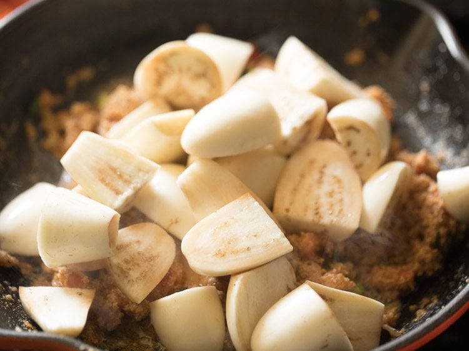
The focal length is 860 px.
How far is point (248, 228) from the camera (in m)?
0.372
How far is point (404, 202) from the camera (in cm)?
43.0
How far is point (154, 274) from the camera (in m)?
0.380
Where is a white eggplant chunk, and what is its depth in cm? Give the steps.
Pixel: (234, 240)
Opposite edges: (183, 253), (279, 228)
Apparent size = √((279 - 183)² + (253 - 228)²) = 99 px
Physical size ≈ 4.3 cm
Distance from the camera = focal length × physical size / apparent size = 860 × 4.3 / 99 = 37.4 cm
